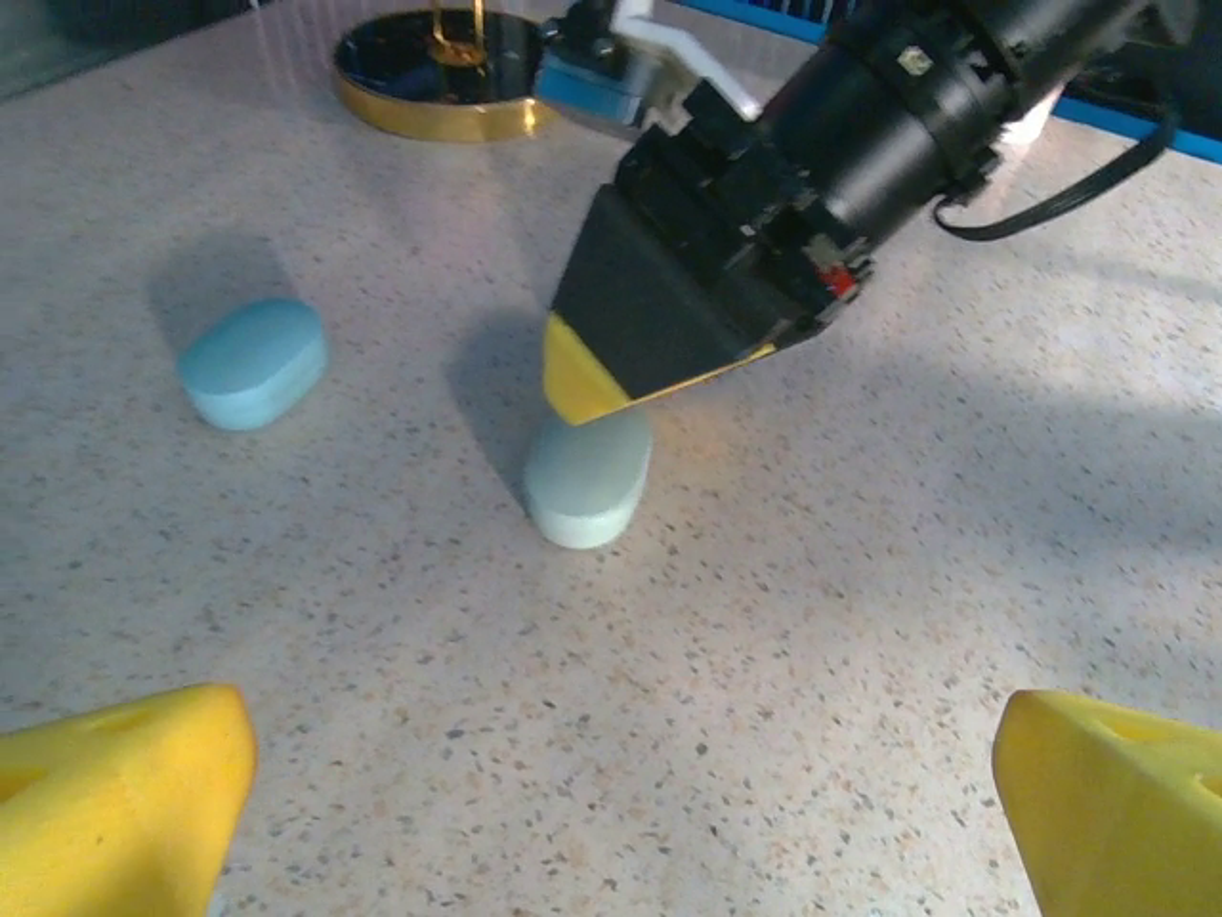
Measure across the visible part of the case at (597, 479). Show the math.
Actual size ≈ 4.3 cm
Edges: (524, 479), (646, 479)
Size in the image = 646 − 524 = 122 px
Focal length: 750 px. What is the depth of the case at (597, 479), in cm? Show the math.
Distance from the camera = focal length × actual size / size in the image = 750 × 4.3 / 122 = 26.4 cm
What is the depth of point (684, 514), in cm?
28.1
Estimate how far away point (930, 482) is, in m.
0.300
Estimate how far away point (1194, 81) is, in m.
0.532
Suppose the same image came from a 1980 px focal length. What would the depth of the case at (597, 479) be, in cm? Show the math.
Distance from the camera = focal length × actual size / size in the image = 1980 × 4.3 / 122 = 69.8 cm
